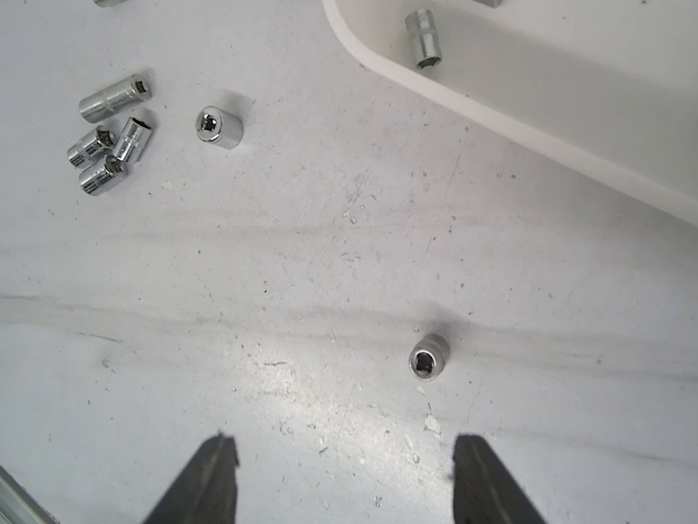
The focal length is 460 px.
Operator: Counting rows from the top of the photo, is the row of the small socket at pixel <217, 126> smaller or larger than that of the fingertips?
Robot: smaller
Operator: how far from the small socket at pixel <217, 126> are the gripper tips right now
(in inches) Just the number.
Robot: 8.0
